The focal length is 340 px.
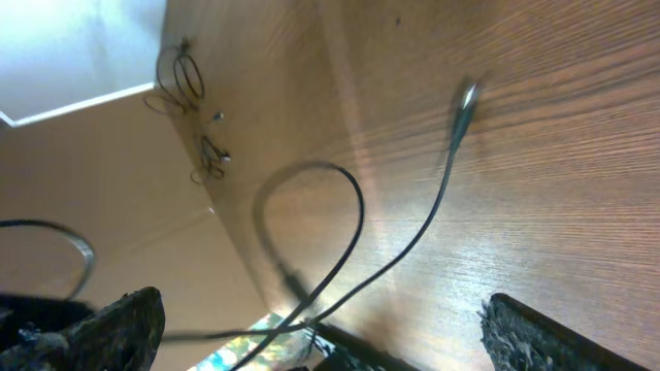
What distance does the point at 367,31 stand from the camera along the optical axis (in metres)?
0.297

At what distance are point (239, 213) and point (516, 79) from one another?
29.79 inches

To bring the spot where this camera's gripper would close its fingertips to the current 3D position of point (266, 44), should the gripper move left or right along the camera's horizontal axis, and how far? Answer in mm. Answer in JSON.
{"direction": "left", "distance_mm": 79}

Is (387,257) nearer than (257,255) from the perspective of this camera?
Yes

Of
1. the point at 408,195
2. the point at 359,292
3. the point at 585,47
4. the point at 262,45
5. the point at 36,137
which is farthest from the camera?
the point at 36,137

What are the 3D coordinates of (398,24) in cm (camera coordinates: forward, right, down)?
(26.8, 5.8, -13.0)

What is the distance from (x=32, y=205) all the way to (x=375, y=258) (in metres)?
0.928

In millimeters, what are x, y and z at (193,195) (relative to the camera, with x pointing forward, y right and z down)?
(1050, -420, 32)

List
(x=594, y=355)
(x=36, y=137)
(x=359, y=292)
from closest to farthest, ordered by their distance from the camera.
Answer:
(x=594, y=355) → (x=359, y=292) → (x=36, y=137)

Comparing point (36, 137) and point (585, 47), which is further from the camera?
point (36, 137)

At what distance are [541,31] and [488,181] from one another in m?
0.112

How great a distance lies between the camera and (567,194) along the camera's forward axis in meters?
0.222

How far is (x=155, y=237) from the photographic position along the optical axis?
0.986 meters

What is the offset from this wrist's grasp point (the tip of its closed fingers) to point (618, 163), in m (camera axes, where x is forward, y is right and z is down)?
(0.098, 0.170, -0.048)

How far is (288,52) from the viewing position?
40.4cm

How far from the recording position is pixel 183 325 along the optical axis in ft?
3.273

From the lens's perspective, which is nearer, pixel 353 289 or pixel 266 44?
pixel 266 44

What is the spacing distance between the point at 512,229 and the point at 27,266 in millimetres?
1092

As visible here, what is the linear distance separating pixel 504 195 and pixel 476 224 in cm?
4.3

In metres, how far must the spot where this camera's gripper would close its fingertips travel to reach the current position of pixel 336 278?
0.499

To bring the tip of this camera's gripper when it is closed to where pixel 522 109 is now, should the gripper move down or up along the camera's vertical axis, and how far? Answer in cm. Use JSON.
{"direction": "up", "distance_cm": 8.5}

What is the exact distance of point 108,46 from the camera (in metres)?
0.730

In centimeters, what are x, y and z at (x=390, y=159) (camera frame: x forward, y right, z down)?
(34.3, 6.5, -2.7)

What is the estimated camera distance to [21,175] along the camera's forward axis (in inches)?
33.72

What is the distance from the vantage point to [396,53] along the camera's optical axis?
281 mm

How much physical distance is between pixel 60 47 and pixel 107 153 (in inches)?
13.91

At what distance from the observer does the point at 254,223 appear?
31.86 inches
